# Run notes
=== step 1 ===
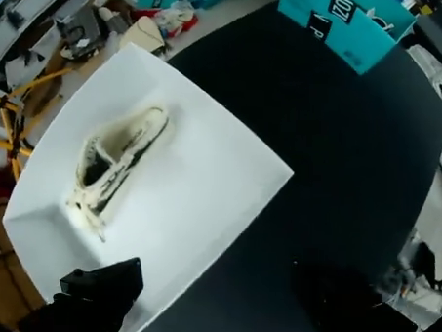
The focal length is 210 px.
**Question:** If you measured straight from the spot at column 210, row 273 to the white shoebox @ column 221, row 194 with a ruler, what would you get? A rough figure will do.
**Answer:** Approx. 0.14 m.

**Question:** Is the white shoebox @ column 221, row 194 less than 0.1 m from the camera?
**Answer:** No.

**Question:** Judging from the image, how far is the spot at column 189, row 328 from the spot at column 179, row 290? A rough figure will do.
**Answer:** Approx. 0.20 m.

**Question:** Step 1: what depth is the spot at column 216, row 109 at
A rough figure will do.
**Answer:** Approx. 0.24 m.

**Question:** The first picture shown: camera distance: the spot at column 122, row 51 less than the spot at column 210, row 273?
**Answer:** Yes.

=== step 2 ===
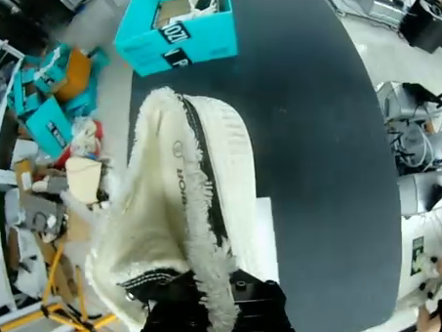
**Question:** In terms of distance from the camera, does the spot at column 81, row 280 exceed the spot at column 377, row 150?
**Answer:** Yes.

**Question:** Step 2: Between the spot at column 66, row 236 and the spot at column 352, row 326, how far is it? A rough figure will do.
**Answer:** Approx. 1.84 m.

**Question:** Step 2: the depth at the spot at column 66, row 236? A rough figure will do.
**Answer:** Approx. 1.25 m.

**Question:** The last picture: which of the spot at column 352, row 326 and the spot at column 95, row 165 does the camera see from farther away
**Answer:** The spot at column 95, row 165.

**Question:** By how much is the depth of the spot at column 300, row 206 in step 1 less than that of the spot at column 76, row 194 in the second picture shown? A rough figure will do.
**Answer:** 0.85 m.

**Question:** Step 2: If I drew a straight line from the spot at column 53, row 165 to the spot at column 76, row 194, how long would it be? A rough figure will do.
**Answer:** Approx. 0.41 m.

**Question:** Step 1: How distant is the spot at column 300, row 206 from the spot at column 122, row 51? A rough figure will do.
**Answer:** Approx. 0.39 m.

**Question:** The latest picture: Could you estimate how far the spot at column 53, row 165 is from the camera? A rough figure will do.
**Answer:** Approx. 1.28 m.

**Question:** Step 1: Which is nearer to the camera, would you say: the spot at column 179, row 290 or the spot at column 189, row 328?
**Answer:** The spot at column 179, row 290.

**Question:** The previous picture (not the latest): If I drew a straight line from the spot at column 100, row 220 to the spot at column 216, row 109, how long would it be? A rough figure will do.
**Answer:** Approx. 0.26 m.

